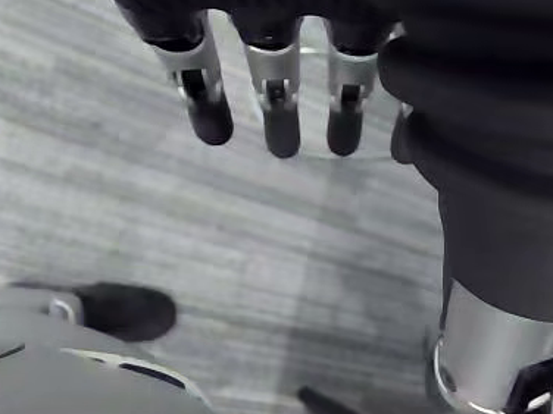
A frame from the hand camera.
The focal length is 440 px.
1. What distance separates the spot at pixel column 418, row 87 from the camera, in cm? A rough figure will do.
7 cm
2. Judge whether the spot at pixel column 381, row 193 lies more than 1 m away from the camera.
nope
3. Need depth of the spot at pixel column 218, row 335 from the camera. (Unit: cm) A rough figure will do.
60 cm
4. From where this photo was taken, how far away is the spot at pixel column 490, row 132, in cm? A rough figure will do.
7 cm
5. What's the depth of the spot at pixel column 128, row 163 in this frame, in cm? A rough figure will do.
59 cm
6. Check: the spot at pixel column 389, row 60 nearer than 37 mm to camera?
nope
